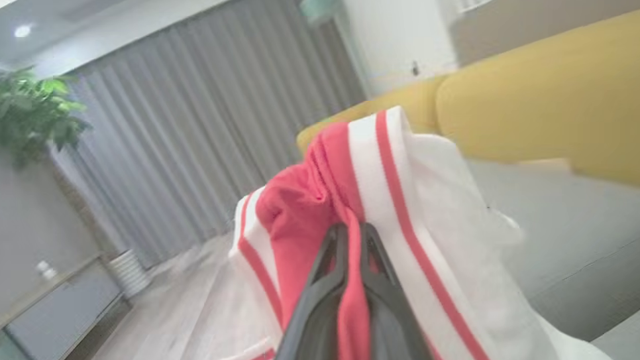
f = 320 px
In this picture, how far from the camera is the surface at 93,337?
The z-distance from the camera to the surface at 93,337 is 2383 millimeters.
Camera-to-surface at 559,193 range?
The surface at 559,193 has a depth from the camera of 735 millimeters.
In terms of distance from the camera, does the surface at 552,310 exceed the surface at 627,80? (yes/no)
No
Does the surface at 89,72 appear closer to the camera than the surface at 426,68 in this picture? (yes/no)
No
